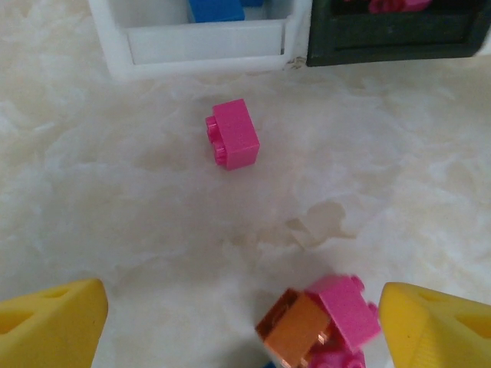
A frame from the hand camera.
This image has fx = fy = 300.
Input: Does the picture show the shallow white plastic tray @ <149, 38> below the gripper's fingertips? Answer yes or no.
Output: no
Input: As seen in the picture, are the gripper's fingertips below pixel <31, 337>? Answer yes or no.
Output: no
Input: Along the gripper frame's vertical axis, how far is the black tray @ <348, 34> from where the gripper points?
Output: up: 7.5 cm
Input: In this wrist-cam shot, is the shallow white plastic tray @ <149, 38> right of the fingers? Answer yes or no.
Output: no
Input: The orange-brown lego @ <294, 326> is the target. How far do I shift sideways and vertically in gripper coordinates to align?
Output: right: 2.5 cm; down: 5.4 cm
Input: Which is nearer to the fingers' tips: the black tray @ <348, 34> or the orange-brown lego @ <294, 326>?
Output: the orange-brown lego
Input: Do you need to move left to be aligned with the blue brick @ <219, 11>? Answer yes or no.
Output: yes
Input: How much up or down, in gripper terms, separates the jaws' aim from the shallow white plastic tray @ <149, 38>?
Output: up: 7.3 cm
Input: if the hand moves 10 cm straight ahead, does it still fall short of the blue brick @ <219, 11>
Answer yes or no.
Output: yes
